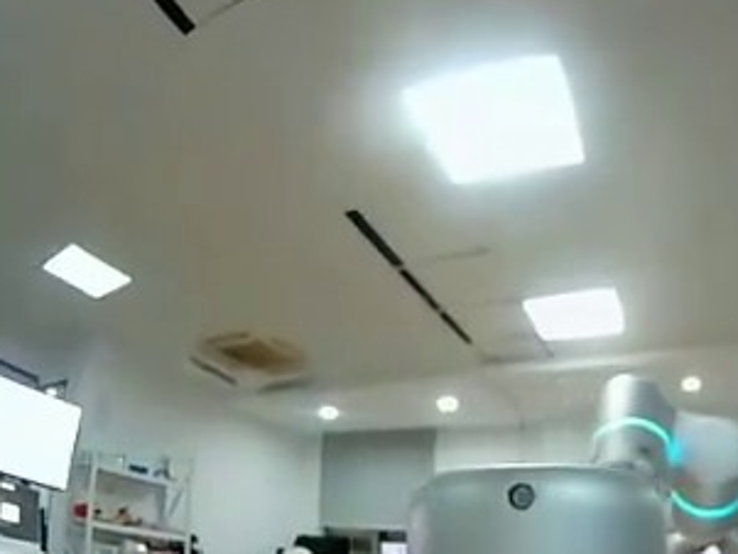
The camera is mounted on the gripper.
Q: Is the spot at pixel (324,248) more in the foreground than the spot at pixel (315,140)? Return a boolean.
A: false
Q: So is the spot at pixel (190,422) further from the camera than 3m, would you say? Return a boolean.
A: true
Q: Of the two, the spot at pixel (337,542) and the spot at pixel (445,273), which is closest to the camera? Answer in a sentence.
A: That's the spot at pixel (445,273).
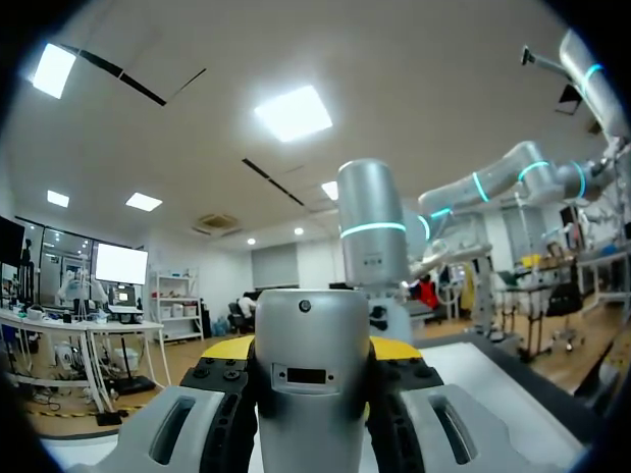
Q: Is the spot at pixel (324,205) more in the foreground than the smooth grey cylindrical probe @ (311,421)? Return a boolean.
A: false
Q: So is the spot at pixel (191,316) further from the camera than 9m, would you say? Return a boolean.
A: false
Q: Of the two, the spot at pixel (459,327) and the spot at pixel (294,117), which is closest to the camera? Answer in a sentence.
A: That's the spot at pixel (294,117).
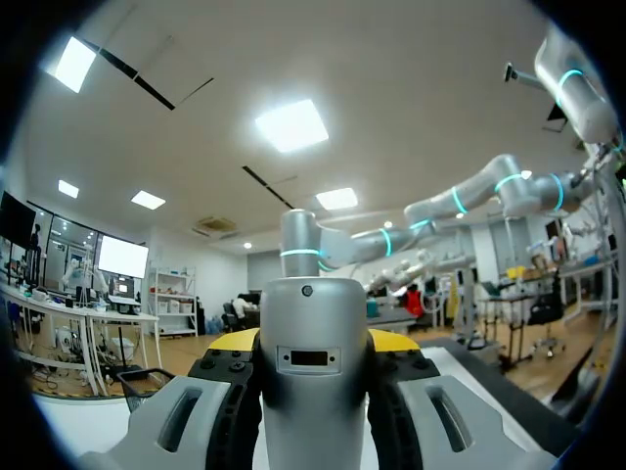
Q: Is the spot at pixel (258,109) more in the foreground than the spot at pixel (180,181)? Return a boolean.
A: true
Q: So is the spot at pixel (235,112) further from the camera than 0.8m, would you say? Return a boolean.
A: true
Q: Of the two, the spot at pixel (246,281) and the spot at pixel (490,219), which is closest to the camera? Answer in a sentence.
A: That's the spot at pixel (490,219).
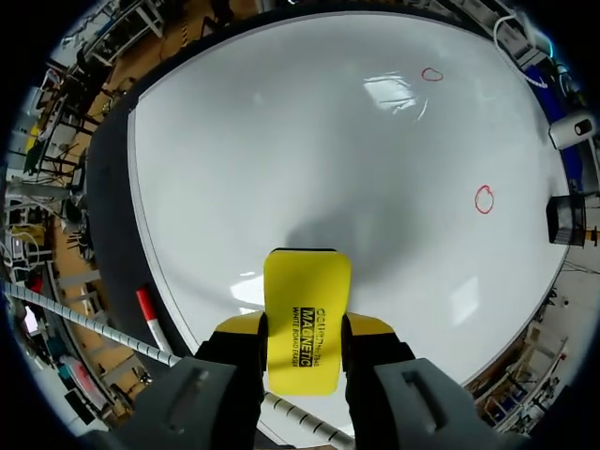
Q: Is the yellow eraser @ (307,291) more in the foreground than the spot at pixel (356,221)? Return a boolean.
A: true
Q: So is the spot at pixel (257,210) further from the camera than 0.4m, would you say? Return a boolean.
A: false
